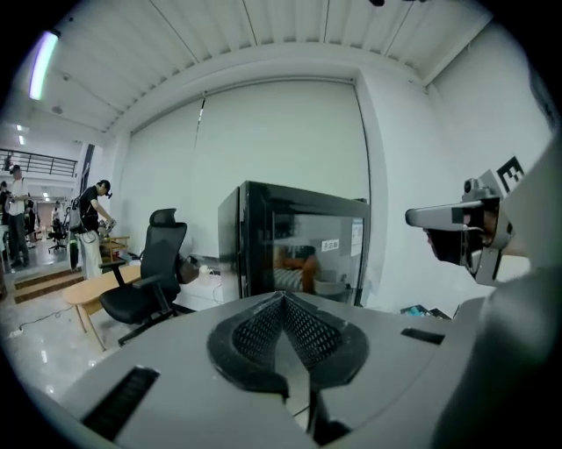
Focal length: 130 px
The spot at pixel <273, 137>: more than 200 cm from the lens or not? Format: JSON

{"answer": false}

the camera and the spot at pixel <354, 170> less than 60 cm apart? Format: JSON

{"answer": false}

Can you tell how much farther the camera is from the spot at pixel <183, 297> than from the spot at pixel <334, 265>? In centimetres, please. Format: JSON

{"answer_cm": 75}

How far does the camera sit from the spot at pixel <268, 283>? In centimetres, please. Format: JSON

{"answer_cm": 20}

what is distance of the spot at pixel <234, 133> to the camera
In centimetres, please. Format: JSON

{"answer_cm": 112}

